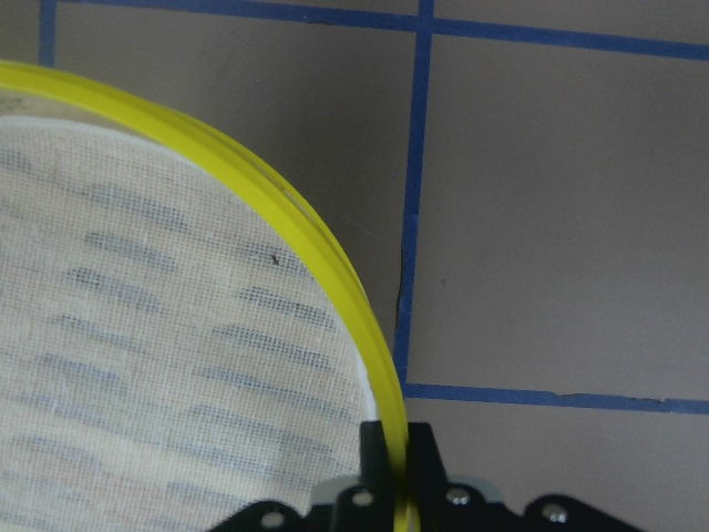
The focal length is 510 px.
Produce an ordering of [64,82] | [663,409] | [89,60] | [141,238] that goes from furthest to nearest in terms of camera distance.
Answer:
[663,409] > [89,60] > [141,238] > [64,82]

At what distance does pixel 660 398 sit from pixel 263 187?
340 millimetres

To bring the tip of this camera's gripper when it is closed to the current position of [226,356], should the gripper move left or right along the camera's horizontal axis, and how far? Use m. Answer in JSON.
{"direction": "left", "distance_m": 0.056}

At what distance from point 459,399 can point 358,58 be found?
0.233 metres

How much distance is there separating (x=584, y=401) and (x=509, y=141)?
7.22 inches

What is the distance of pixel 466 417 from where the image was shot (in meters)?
0.347

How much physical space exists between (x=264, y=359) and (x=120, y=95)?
0.090m

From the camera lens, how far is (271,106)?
1.071ft

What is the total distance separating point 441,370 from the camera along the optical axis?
13.53 inches

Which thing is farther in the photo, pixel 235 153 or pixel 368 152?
pixel 368 152

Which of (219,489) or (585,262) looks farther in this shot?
(585,262)

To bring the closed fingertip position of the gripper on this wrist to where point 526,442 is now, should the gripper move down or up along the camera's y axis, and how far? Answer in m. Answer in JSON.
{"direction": "down", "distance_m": 0.063}

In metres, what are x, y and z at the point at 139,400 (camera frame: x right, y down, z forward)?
(-0.076, 0.047, 0.176)

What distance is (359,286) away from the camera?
14.5 cm

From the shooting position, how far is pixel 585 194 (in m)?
0.338

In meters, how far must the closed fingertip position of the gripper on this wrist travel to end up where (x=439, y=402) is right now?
0.194

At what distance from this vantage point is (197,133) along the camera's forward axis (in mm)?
132

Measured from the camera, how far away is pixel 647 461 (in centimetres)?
35.5

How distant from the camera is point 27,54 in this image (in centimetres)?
31.9

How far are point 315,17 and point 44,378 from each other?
25.6 centimetres

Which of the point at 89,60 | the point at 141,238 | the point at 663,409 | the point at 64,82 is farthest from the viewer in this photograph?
the point at 663,409

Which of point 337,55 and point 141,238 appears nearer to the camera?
point 141,238

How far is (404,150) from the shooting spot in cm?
33.2

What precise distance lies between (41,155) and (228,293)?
7.3 cm

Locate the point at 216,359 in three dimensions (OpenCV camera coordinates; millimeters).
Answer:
(-49, 33, 173)

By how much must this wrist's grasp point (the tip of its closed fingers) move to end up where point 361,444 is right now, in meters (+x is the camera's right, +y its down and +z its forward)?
(-0.011, -0.009, -0.016)

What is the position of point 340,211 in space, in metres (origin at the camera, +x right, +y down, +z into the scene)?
(-0.013, -0.034, 0.334)
